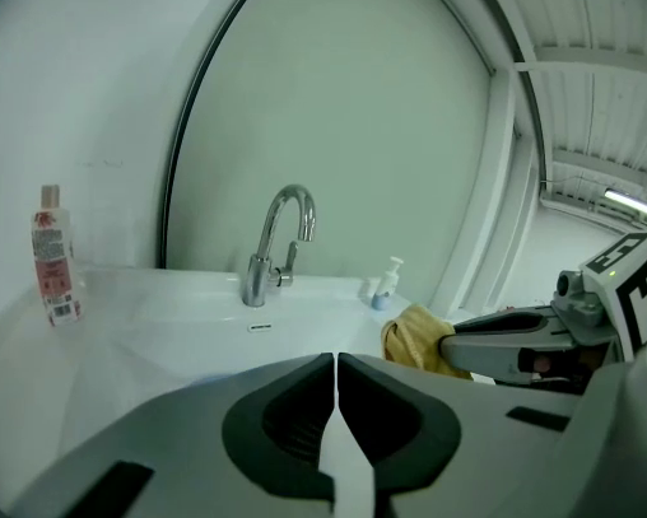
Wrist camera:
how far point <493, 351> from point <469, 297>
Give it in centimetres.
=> 202.2
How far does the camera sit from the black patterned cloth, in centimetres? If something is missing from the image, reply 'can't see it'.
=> can't see it
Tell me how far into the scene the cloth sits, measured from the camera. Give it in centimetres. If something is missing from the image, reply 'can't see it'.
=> 14.9
